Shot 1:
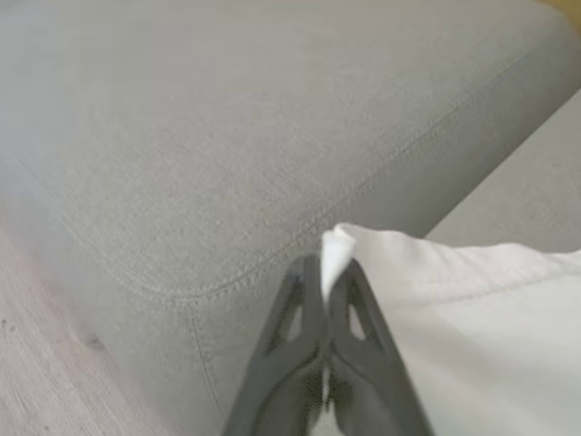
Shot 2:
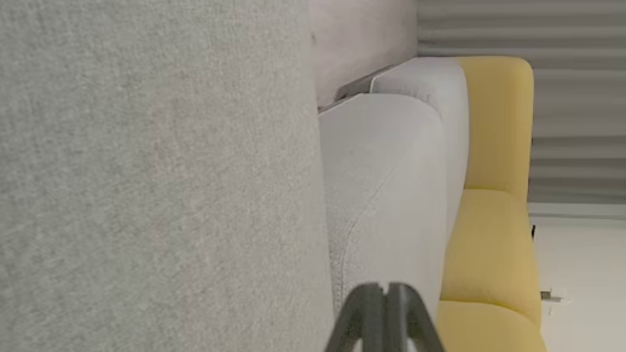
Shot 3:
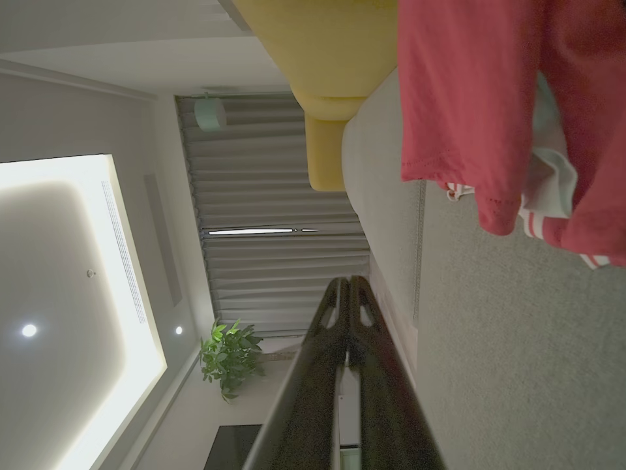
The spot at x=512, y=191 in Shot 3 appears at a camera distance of one hundred twenty-nine millimetres.
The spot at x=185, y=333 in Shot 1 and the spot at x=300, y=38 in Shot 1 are three hundred forty-five millimetres apart.
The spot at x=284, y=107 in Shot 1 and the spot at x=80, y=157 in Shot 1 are two hundred nine millimetres apart.
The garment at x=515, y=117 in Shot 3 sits one hundred eighteen millimetres from the camera.
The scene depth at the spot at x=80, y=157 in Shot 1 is five hundred twenty-nine millimetres.
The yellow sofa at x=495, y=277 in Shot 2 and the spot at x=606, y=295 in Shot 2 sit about eight hundred six millimetres from each other.
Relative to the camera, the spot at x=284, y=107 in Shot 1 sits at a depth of four hundred seventy-five millimetres.
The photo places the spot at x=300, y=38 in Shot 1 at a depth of five hundred seventy-one millimetres.
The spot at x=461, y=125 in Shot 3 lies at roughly one hundred seventy-three millimetres from the camera.
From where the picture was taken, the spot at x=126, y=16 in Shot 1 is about seven hundred ninety-two millimetres away.
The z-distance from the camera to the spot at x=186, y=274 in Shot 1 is three hundred eighty-four millimetres.
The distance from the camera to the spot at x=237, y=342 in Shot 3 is three thousand four hundred sixty-three millimetres.
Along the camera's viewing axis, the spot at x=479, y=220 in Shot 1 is three hundred ten millimetres out.
